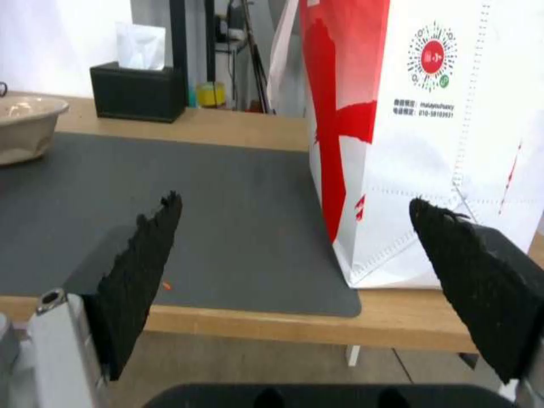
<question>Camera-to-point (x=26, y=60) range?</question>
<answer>That's 81.5 cm.</answer>
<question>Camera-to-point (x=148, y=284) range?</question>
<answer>That's 9.9 cm.</answer>
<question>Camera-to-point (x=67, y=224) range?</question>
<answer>That's 37.8 cm.</answer>
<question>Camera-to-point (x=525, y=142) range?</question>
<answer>That's 25.3 cm.</answer>
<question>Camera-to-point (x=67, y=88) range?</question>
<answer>That's 84.0 cm.</answer>
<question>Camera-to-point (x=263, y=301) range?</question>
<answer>That's 31.4 cm.</answer>
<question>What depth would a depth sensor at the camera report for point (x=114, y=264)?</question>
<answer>Around 8.2 cm.</answer>
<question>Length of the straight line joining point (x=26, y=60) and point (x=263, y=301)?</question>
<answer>roughly 98.2 cm</answer>
